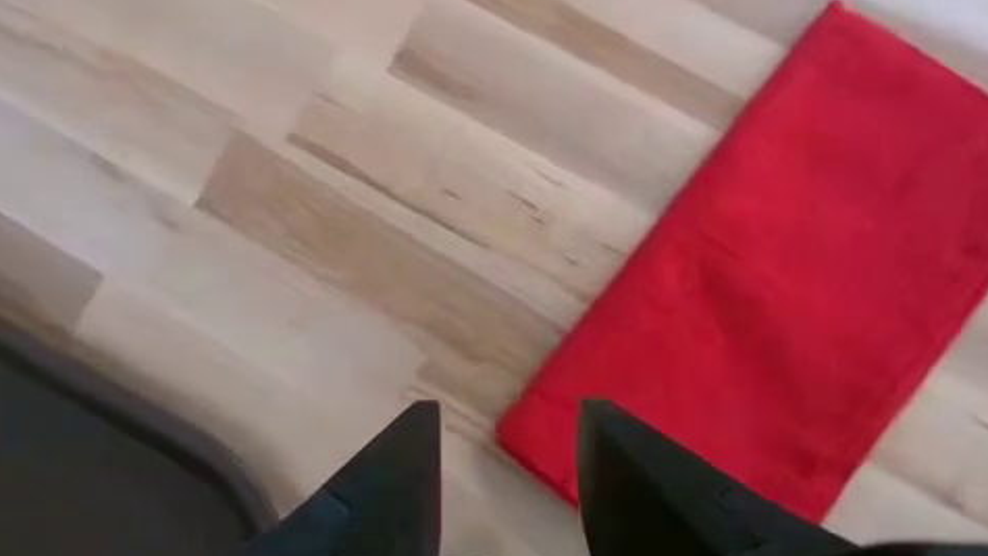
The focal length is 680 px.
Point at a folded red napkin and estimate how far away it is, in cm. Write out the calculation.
Pixel: (803, 265)
Edges: (668, 206), (912, 394)
Apparent size = √((912 - 668)² + (394 - 206)²) = 308 px
Actual size ≈ 11.6 cm
Distance from the camera = focal length · actual size / apparent size = 680 · 11.6 / 308 = 25.6 cm
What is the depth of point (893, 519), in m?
0.259
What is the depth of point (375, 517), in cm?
6.6
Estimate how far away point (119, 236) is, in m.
0.291
